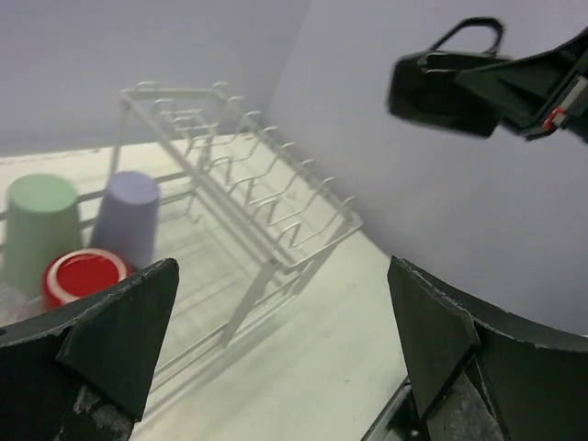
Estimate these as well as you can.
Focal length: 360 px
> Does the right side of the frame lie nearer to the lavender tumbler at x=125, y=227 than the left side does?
no
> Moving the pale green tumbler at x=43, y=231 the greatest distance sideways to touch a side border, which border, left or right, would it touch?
right
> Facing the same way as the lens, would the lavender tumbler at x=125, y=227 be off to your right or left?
left
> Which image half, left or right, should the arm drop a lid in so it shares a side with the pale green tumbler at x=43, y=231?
left
